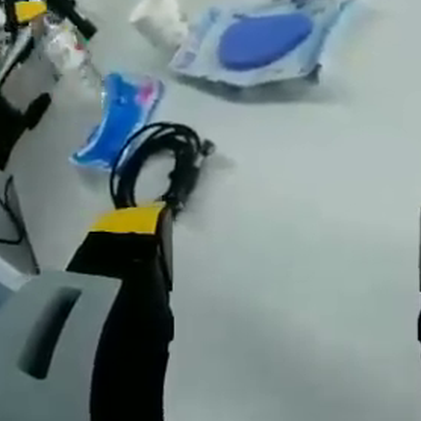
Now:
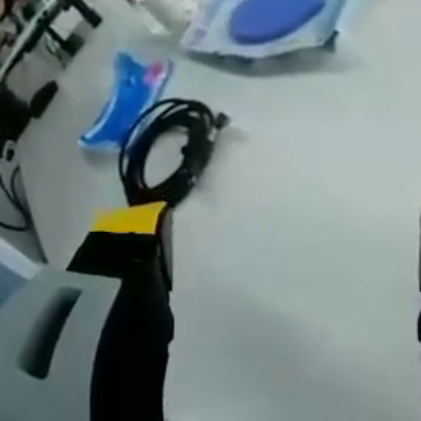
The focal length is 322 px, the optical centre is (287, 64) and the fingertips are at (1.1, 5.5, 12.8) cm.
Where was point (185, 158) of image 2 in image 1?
[172, 183]
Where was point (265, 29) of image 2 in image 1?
[253, 56]
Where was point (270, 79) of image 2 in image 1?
[258, 106]
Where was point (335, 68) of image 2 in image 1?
[322, 96]
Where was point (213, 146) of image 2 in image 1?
[199, 173]
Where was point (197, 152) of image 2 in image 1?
[183, 178]
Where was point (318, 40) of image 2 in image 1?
[302, 70]
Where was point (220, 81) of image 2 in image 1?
[208, 106]
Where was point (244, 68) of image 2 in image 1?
[232, 95]
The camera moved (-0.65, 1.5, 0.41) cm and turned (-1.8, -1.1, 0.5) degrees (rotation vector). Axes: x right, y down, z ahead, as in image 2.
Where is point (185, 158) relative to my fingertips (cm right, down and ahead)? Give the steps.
In image 1: (172, 183)
Lens distortion: too large to triangulate
Depth ≈ 22.2 cm
Right of the camera ≈ -7.5 cm
Down from the camera ≈ 6.9 cm
From the fingertips = (right, down, depth) − fingertips = (-7.5, 6.9, 22.2) − (1.1, 5.5, 12.8) = (-8.6, 1.4, 9.4) cm
Between the fingers? no
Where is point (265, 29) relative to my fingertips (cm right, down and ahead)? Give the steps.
In image 1: (253, 56)
Lens distortion: small
With the camera's turn undone = (253, 56) rotated by (1.8, 1.1, -0.5) degrees = (259, 46)
Parallax in y = 46 − 29 = 17 px
Pixels from centre = 46 − 64 = -18 px
Depth = (focal length × move down − pixels from centre × move ahead) / parallax = (322 × 1.5 − (-18) × 0.41) / 17 = (483 − (-7.38)) / 17 = 490.38 / 17 = 28.8 cm
Right of the camera = (x − centre x) × depth / focal length = (265 − 287) × 28.8 / 322 = -2.0 cm
Down from the camera = (y − centre y) × depth / focal length = (29 − 64) × 28.8 / 322 = -3.1 cm
From the fingertips = (right, down, depth) − fingertips = (-2.0, -3.1, 28.8) − (1.1, 5.5, 12.8) = (-3.1, -8.6, 16.0) cm
Between the fingers? no
